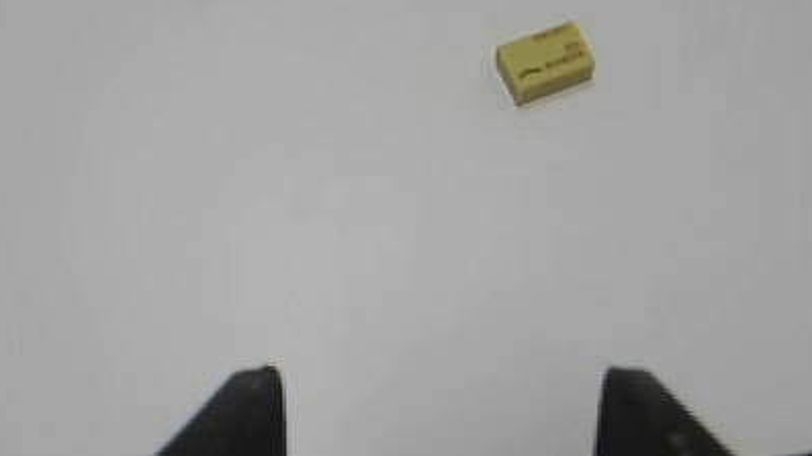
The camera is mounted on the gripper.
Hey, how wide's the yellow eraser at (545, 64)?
2.3 cm

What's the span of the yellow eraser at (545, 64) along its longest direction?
3.4 cm

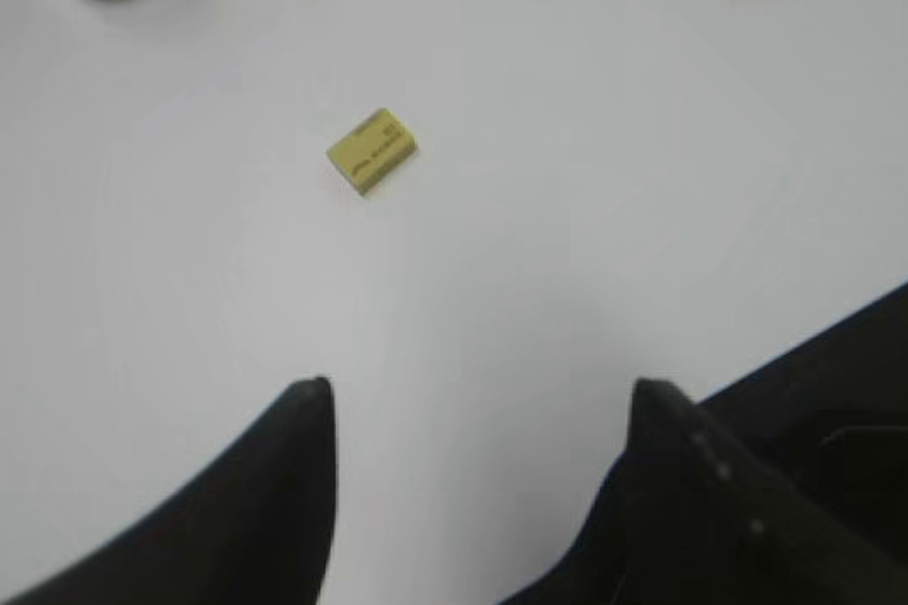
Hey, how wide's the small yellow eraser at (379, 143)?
3.1 cm

